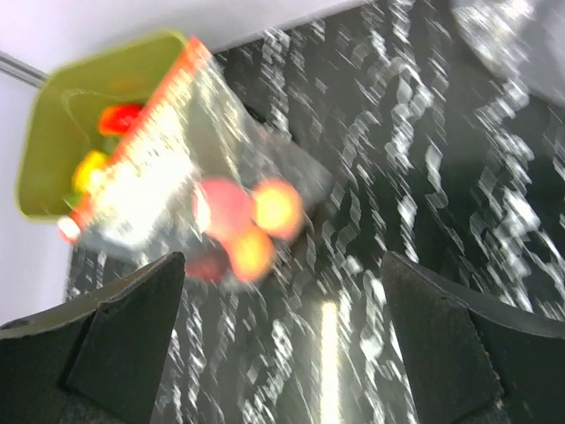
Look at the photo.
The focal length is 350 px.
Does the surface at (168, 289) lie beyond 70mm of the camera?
yes
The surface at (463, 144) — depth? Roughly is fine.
435mm
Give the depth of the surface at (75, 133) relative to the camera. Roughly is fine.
672mm
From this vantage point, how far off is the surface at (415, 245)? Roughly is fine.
441mm
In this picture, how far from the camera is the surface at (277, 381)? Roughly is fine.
492mm
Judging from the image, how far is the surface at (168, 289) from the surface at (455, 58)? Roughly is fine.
488mm
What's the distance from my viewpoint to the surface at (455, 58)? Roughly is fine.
458mm
